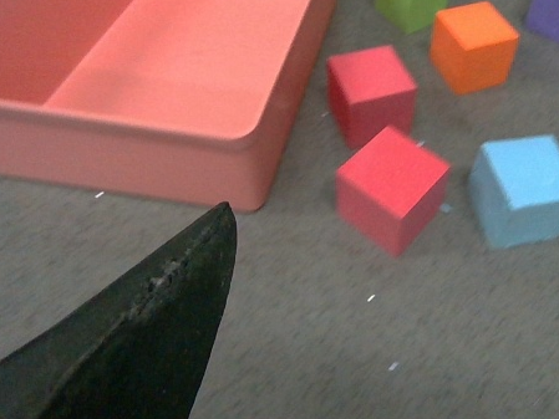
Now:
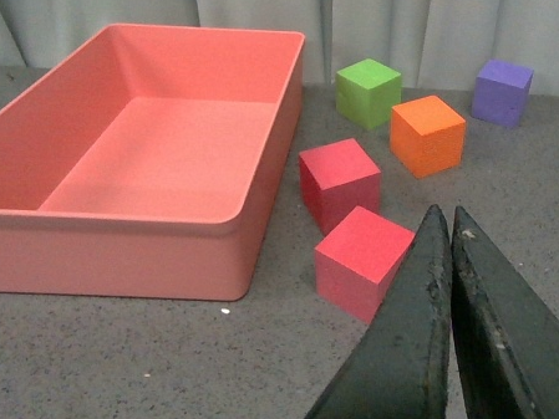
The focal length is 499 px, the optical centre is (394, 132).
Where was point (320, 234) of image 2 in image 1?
[346, 148]
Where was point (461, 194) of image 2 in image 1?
[502, 118]
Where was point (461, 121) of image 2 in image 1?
[513, 36]
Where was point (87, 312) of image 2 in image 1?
[101, 208]
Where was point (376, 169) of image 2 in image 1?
[412, 84]
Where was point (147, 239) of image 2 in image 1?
[156, 145]
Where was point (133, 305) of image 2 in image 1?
[147, 205]
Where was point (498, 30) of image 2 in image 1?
out of view
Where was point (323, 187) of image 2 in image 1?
[351, 100]
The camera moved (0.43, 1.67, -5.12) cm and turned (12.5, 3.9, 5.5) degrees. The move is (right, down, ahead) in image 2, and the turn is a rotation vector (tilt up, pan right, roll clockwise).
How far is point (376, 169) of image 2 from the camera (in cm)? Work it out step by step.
In image 1: (412, 84)
Lens distortion: small
Corrected for the turn = (412, 84) rotated by (-12.5, -3.9, -5.5) degrees = (378, 193)
Shift in y = 193 - 169 = 24 px
Pixels from centre = 193 - 132 = 61 px
Depth = (focal length * move down - pixels from centre * move ahead) / shift = (499 * 1.67 - 61 * (-5.12)) / 24 = (833.33 - (-312.32)) / 24 = 1145.65 / 24 = 47.7 cm
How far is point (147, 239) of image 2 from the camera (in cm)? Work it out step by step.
In image 1: (156, 145)
Lens distortion: small
Corrected for the turn = (156, 145) rotated by (-12.5, -3.9, -5.5) degrees = (111, 285)
Shift in y = 285 - 239 = 46 px
Pixels from centre = 285 - 132 = 153 px
Depth = (focal length * move down - pixels from centre * move ahead) / shift = (499 * 1.67 - 153 * (-5.12)) / 46 = (833.33 - (-783.36)) / 46 = 1616.69 / 46 = 35.1 cm
